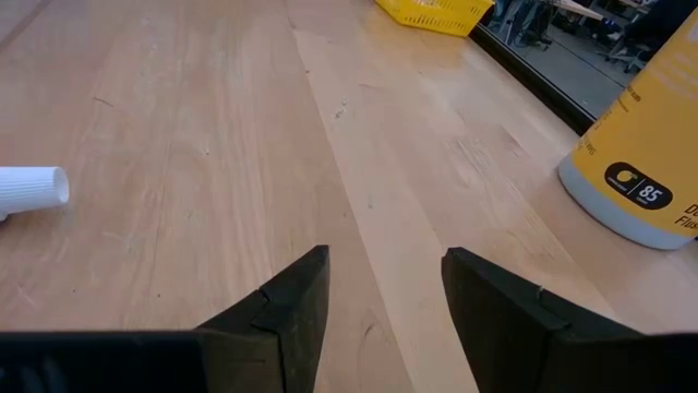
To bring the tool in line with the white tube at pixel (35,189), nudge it left.
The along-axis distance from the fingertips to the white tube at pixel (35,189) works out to 0.027 metres.
